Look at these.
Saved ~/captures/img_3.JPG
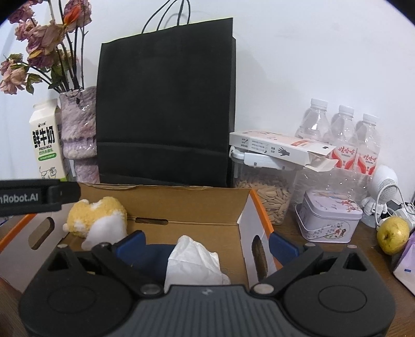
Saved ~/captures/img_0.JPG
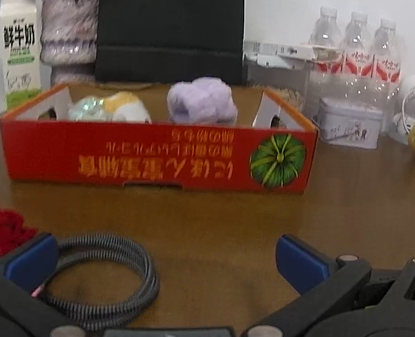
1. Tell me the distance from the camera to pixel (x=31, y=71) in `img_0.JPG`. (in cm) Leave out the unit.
53.0
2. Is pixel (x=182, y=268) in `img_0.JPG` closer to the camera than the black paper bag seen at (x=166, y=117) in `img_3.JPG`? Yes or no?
yes
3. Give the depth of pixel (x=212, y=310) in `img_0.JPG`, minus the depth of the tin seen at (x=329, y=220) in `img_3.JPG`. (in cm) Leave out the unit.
-6.1
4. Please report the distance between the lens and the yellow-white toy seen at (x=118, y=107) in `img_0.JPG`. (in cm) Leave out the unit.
44.2
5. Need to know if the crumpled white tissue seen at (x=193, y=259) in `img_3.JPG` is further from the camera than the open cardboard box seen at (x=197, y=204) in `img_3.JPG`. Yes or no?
no
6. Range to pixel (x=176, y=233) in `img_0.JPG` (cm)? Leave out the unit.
26.7
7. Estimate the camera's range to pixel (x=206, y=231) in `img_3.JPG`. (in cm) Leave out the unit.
30.0
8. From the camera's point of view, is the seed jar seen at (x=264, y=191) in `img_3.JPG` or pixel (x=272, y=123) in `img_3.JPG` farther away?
pixel (x=272, y=123) in `img_3.JPG`
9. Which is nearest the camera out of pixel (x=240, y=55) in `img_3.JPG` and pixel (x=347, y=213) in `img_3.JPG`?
pixel (x=347, y=213) in `img_3.JPG`
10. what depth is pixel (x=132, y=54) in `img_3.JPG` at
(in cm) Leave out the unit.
24.2
